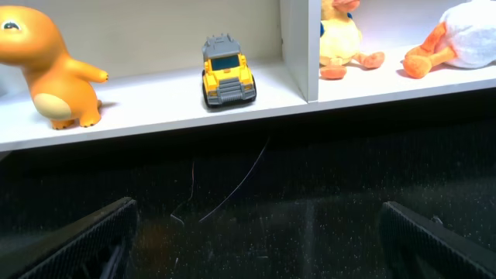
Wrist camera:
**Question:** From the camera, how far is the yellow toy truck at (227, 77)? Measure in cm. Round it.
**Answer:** 28 cm.

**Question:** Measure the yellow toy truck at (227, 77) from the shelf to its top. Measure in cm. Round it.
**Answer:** 7 cm.

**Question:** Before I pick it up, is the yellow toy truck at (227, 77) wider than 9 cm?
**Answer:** No.

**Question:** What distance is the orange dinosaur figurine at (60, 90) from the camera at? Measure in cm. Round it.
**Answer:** 28 cm.

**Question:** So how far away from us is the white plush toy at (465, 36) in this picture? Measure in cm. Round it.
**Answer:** 29 cm.

